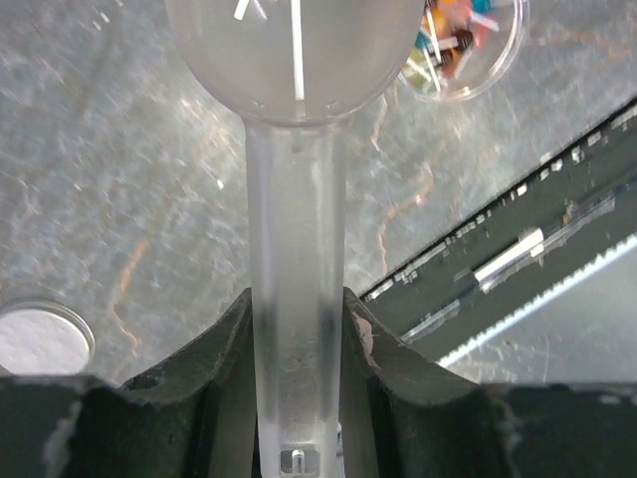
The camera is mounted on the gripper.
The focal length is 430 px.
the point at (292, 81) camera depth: 9.2cm
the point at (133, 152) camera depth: 31.2cm
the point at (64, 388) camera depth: 3.3cm
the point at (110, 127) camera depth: 30.2cm
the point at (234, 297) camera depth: 38.1cm
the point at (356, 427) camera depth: 7.9cm
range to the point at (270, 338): 11.4cm
